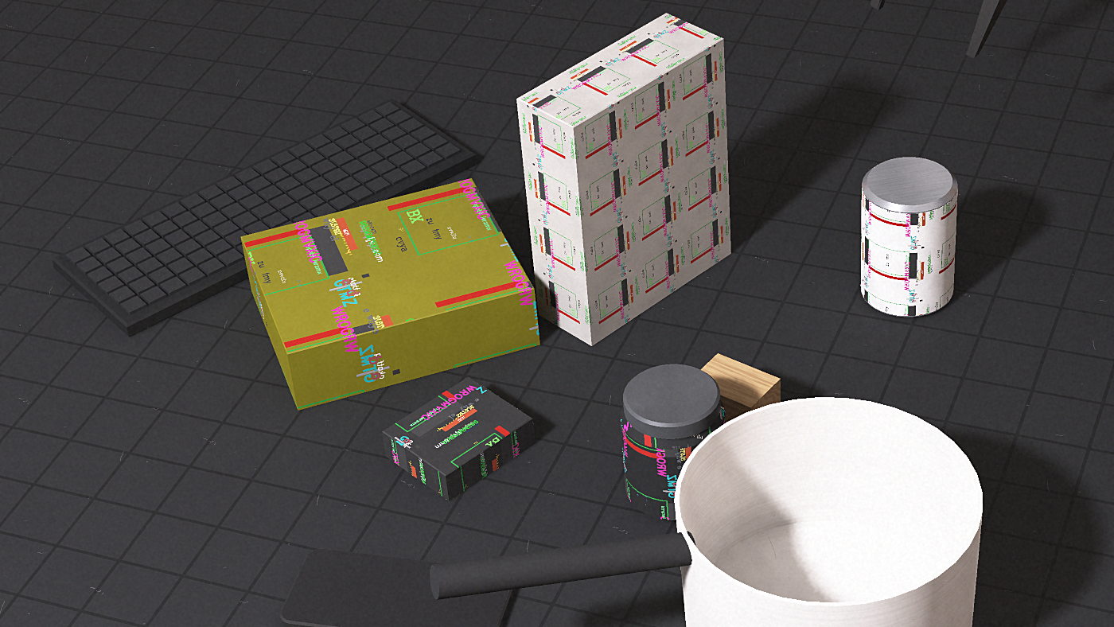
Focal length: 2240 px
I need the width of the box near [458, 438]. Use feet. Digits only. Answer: 0.3
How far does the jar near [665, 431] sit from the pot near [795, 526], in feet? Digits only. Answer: 0.4
